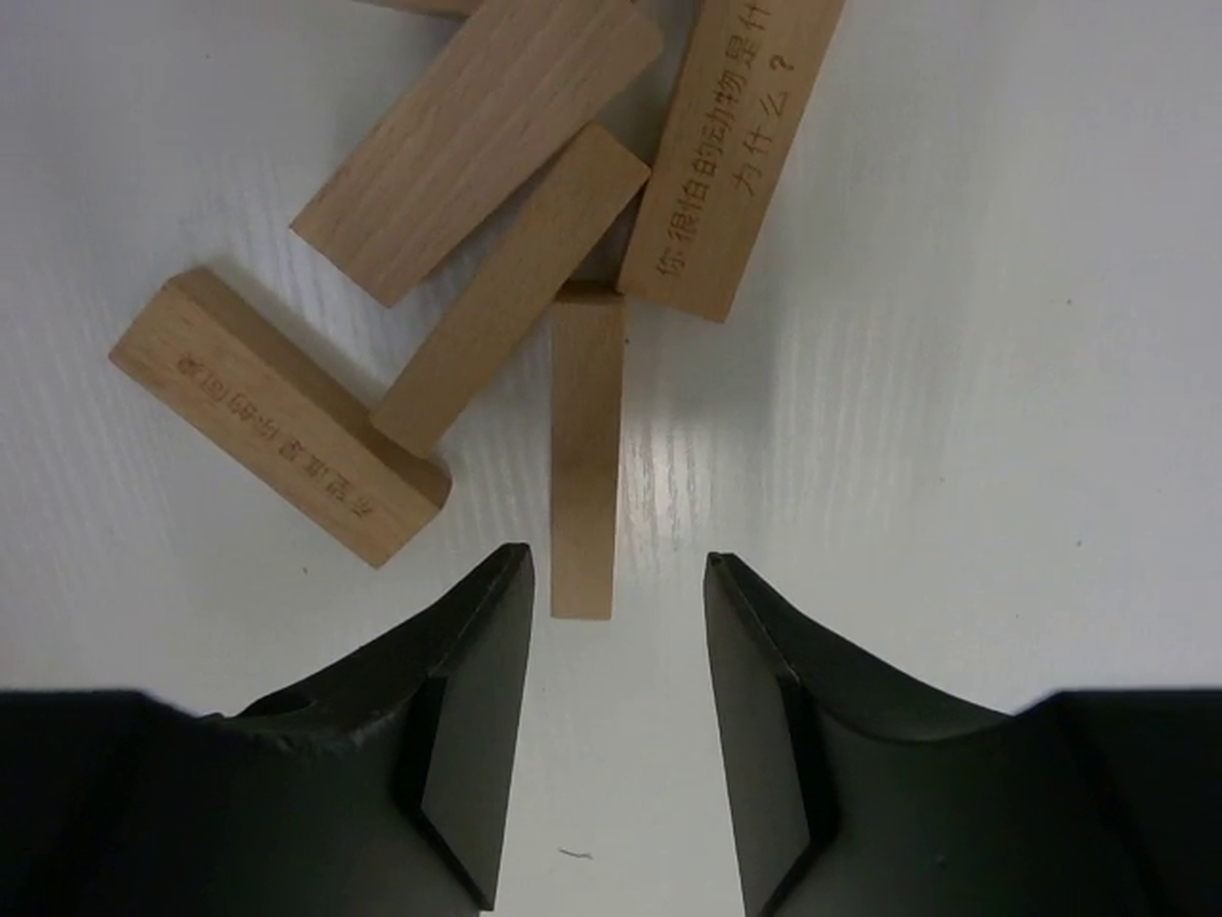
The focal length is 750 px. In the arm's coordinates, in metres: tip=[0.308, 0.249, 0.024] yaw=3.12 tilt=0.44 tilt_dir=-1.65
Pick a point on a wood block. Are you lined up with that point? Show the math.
Wood block: pixel (197, 348)
Where the gripper would land: (609, 530)
Gap right in the picture ≈ -0.086 m
Gap up in the picture ≈ 0.039 m
Picture right, in the arm's axes = (cos(yaw), sin(yaw)) = (cos(3.12), sin(3.12)) = (-1.000, 0.022)
Picture up, in the arm's axes = (-sin(yaw), cos(yaw)) = (-0.022, -1.000)
Move = gap right · picture right + gap up · picture up = -0.086 · (-1.000, 0.022) + 0.039 · (-0.022, -1.000) = (0.085, -0.041) m
Target = tip + move = (0.308, 0.249) + (0.085, -0.041) = (0.393, 0.208) m
Length of the move = √(0.085² + (-0.041)²) = 0.094 m
Lined up (within 0.02 m)? 0.094 ≥ 0.02, so no
